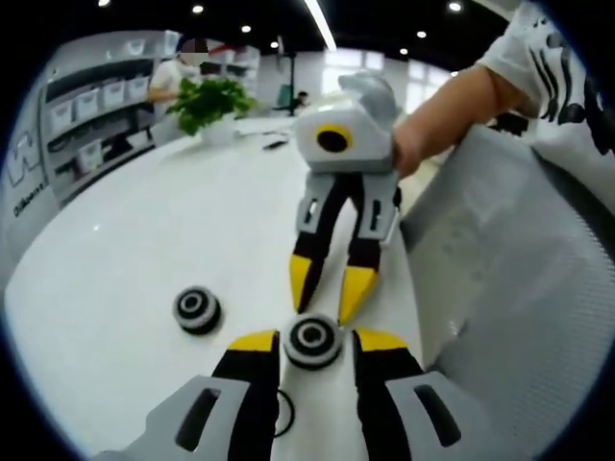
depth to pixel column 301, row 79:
142 inches.
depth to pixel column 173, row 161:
22 inches.
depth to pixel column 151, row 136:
66 inches.
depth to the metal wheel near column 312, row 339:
5 inches.
